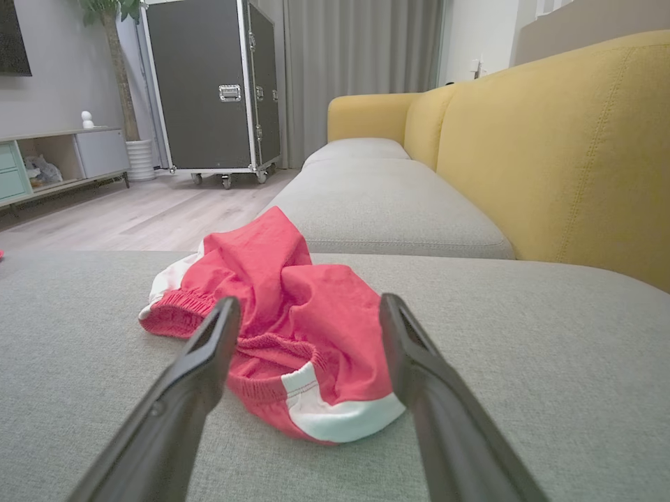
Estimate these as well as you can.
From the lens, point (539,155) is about 27 in away.
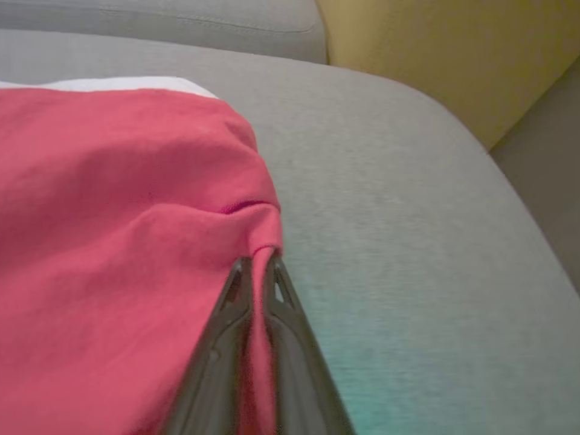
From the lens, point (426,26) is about 15 in away.
